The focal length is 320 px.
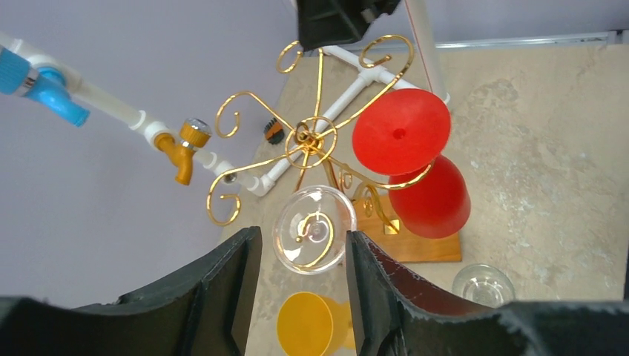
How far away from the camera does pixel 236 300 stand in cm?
10.2

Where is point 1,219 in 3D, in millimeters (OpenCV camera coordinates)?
(-438, 53, 434)

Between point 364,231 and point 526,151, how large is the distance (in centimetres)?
29.8

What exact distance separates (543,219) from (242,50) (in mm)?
667

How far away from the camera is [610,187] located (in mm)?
453

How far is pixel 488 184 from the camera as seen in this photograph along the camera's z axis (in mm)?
526

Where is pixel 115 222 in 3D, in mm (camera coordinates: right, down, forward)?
(-359, 73, 555)

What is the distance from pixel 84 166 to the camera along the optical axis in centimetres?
50.3

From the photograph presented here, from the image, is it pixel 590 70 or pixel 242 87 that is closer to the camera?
pixel 590 70

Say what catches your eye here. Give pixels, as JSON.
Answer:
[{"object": "clear wine glass", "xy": [313, 228]}]

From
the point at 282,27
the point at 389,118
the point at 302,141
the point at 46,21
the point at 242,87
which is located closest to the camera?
the point at 389,118

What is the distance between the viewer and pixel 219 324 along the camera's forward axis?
0.275 ft

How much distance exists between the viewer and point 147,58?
0.552m

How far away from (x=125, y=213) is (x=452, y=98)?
0.645m

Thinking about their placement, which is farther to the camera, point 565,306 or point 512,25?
point 512,25

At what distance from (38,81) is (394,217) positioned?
499 millimetres

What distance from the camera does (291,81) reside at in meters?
0.835

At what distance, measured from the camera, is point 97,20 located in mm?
482
